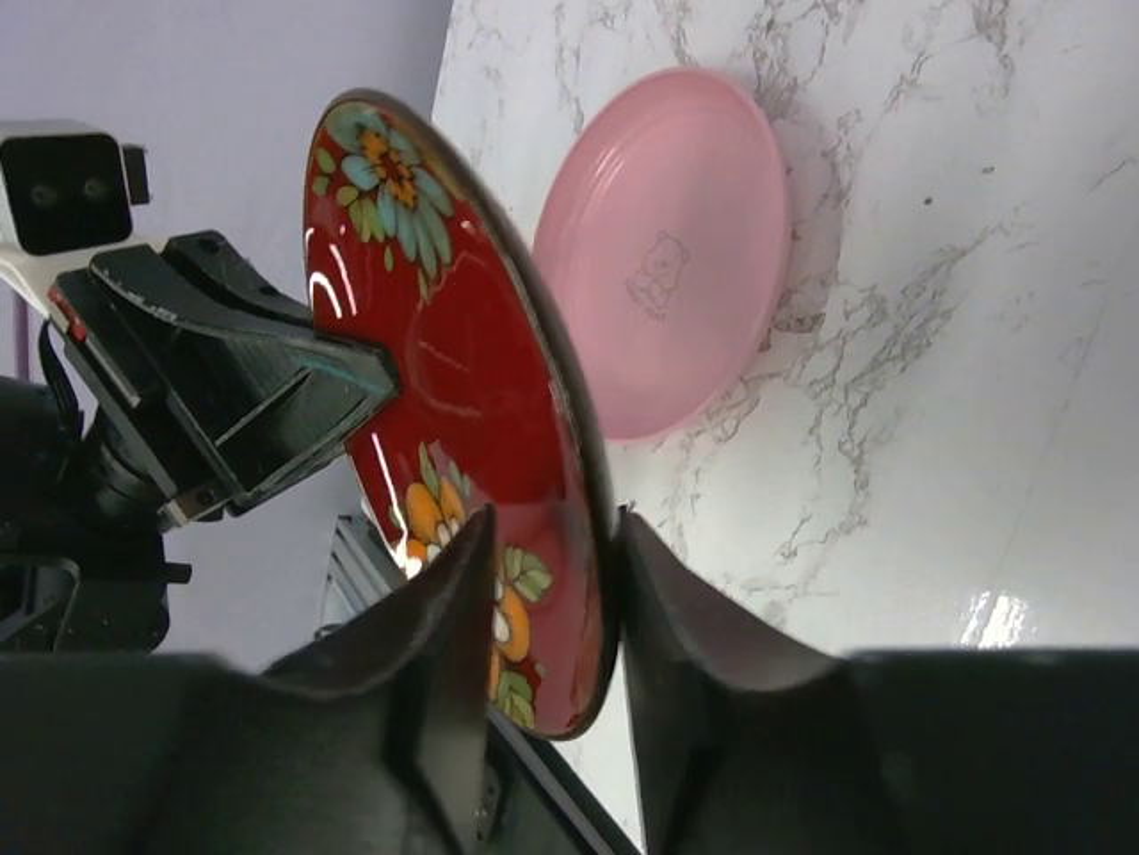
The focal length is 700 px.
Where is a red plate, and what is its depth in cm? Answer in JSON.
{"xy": [420, 271], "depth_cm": 17.4}
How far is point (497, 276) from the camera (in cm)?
13.6
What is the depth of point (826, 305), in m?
0.309
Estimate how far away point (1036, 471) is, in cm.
23.9
